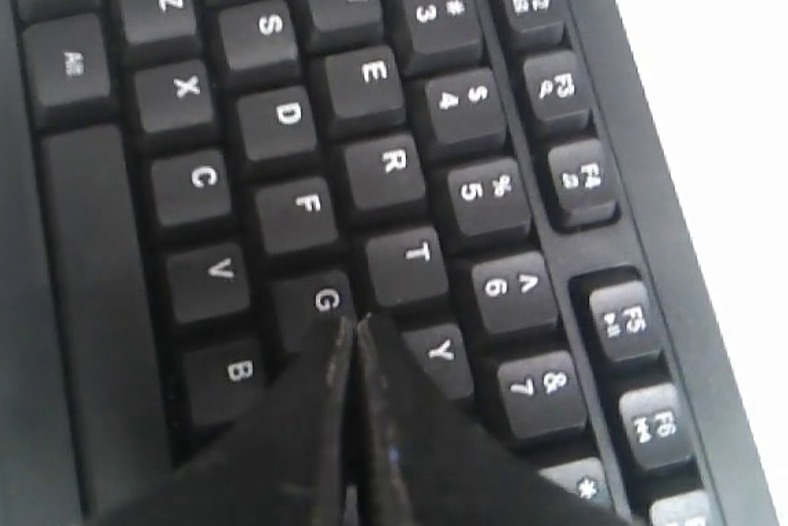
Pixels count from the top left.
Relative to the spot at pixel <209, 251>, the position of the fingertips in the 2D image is lower.
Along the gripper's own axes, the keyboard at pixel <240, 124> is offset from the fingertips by 2.2 centimetres left, 4.3 centimetres up and 3.2 centimetres forward.
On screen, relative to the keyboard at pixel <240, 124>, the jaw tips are lower.
